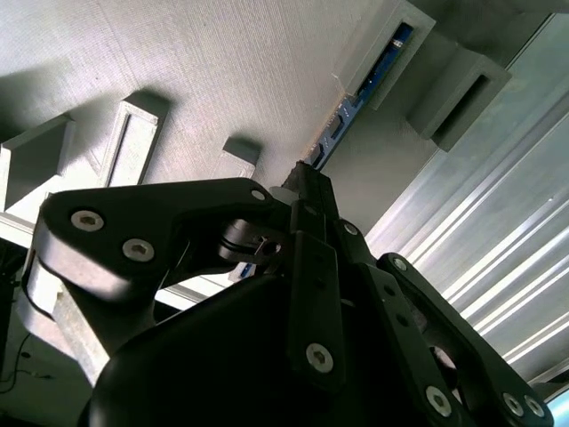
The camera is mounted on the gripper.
What distance separates the spot at pixel 362,97 from the camera (centimetres)?

13.4 cm.

What is the distance between the camera and the spot at pixel 200,72 (centimetres)?

15.2 cm.

Checking: how far is the spot at pixel 533,393 from my camera right now (centimetres)?

9.1 cm.

What's the straight distance from the spot at pixel 52,17 over to the spot at pixel 541,294 (centimetres)?

30.1 cm.

Hey, which is nearer the camera, the spot at pixel 13,169 or the spot at pixel 541,294?

The spot at pixel 13,169.

Tell me the distance between the camera and the spot at pixel 525,44. Measure in centimetres.

14.5 cm.

What is the direct line distance between the spot at pixel 200,72 and the spot at pixel 362,97 (centimetres)?

7.1 cm.

What is the direct line distance between the spot at pixel 533,393 and the spot at pixel 525,44 (centimetres)?

13.4 cm.

